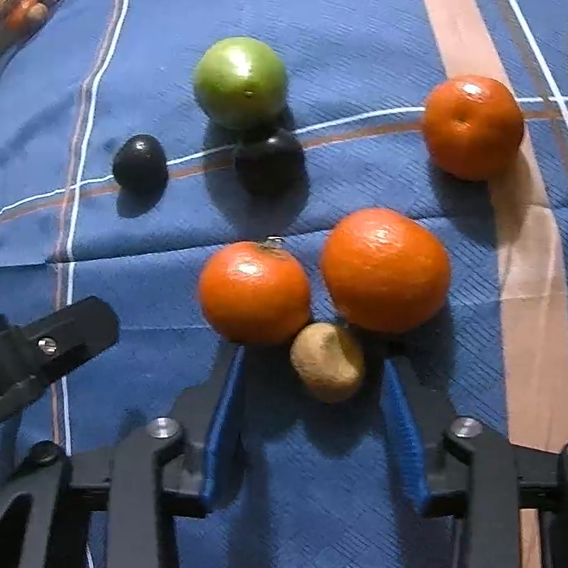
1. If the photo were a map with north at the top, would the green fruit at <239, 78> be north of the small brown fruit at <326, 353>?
Yes
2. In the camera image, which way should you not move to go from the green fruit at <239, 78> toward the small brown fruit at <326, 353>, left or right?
Left
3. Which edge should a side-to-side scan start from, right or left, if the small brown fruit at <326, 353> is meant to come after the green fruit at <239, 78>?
Left
